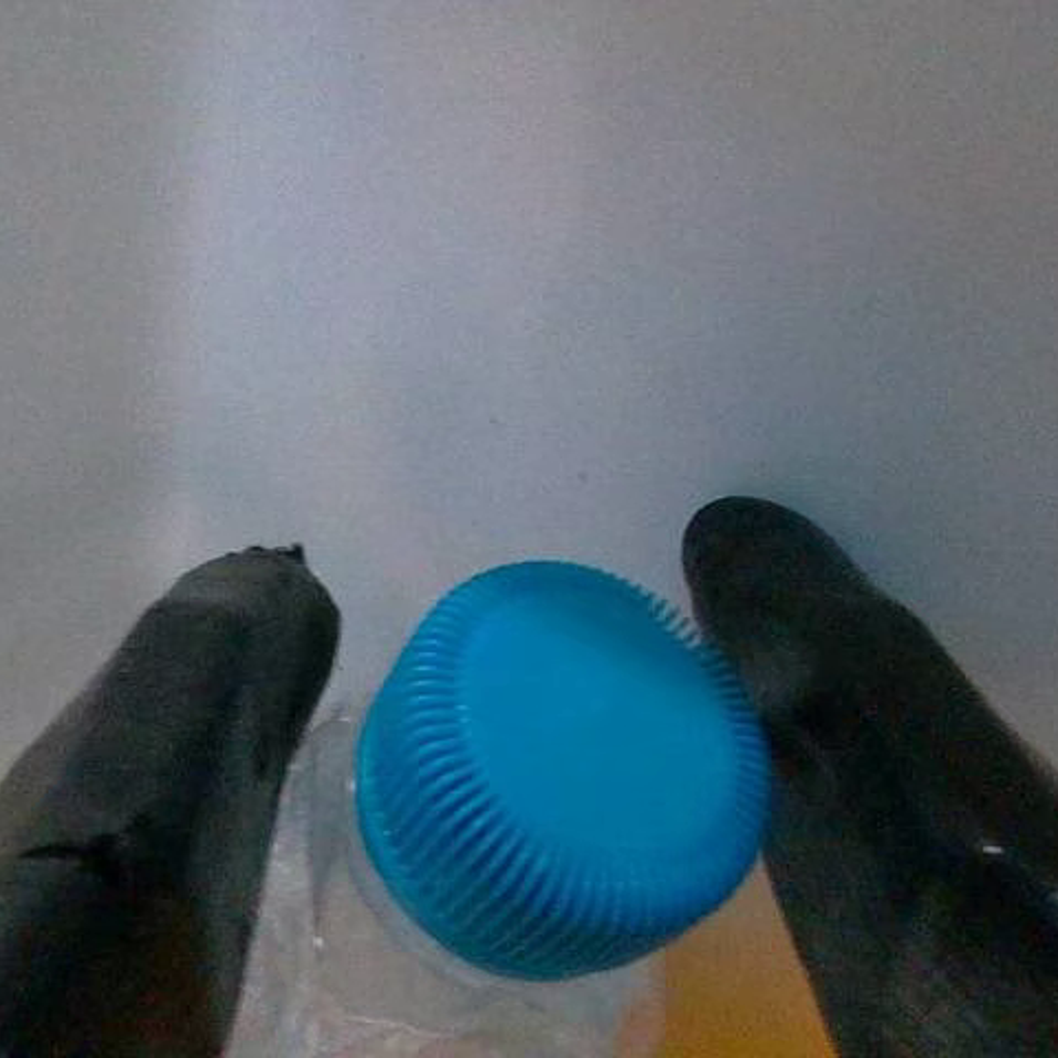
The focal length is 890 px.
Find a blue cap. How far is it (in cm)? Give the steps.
Pixel: (560, 761)
Edges: (413, 636), (697, 919)
Apparent size = sqrt((697 - 413)^2 + (919 - 636)^2) = 401 px
Real size: about 3.3 cm
Depth = focal length * real size / apparent size = 890 * 3.3 / 401 = 7.3 cm
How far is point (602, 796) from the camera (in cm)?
7.2
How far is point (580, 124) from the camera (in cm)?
9.8
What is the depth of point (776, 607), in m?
0.082
